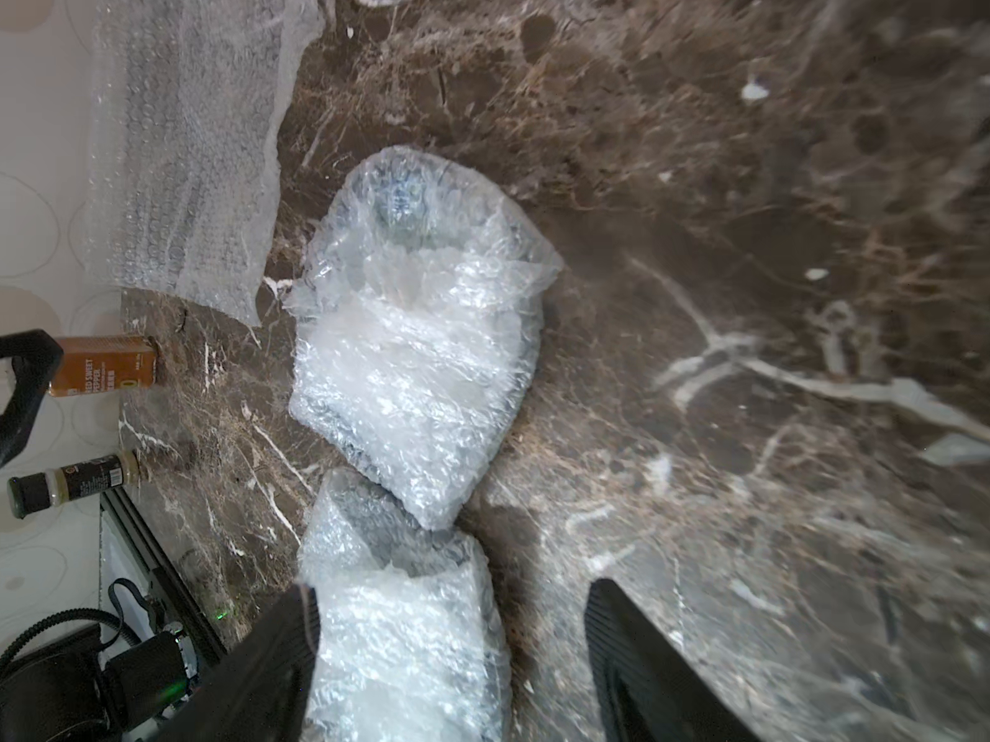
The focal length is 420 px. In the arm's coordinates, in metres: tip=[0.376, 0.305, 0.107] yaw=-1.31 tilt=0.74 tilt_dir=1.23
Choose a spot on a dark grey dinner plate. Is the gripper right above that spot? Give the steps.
Dark grey dinner plate: at (406, 197)
Where the gripper would land: (594, 484)
Gap right in the picture ≈ -0.081 m
Gap up in the picture ≈ 0.116 m
Picture right, in the arm's axes = (cos(yaw), sin(yaw)) = (cos(-1.31), sin(-1.31)) = (0.258, -0.966)
Picture up, in the arm's axes = (-sin(yaw), cos(yaw)) = (0.966, 0.258)
Move = gap right × picture right + gap up × picture up = -0.081 × (0.258, -0.966) + 0.116 × (0.966, 0.258) = (0.091, 0.108) m
Goal = tip + move = (0.376, 0.305) + (0.091, 0.108) = (0.467, 0.413) m
Length of the move = √(0.091² + 0.108²) = 0.141 m
Lined up (within 0.02 m)? 0.141 ≥ 0.02, so no
